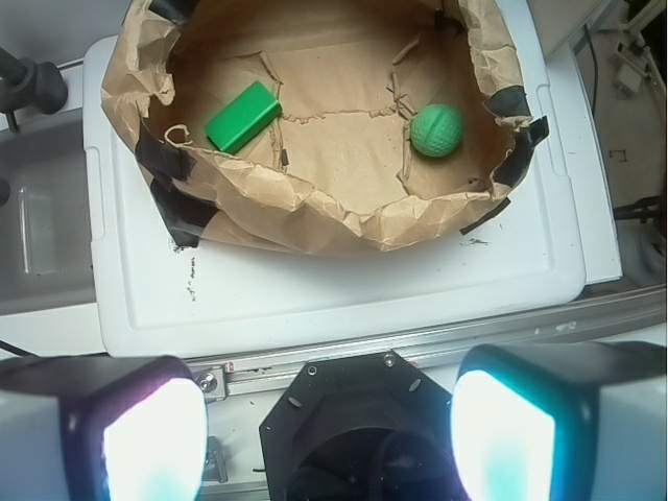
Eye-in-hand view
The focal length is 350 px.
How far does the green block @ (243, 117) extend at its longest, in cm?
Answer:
About 6.3 cm
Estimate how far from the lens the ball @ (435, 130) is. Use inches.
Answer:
About 10.1 in
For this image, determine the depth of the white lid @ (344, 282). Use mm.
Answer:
About 284 mm
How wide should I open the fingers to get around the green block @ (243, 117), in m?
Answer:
About 0.033 m
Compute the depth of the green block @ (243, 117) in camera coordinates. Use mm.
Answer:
About 277 mm
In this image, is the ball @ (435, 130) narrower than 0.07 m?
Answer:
Yes
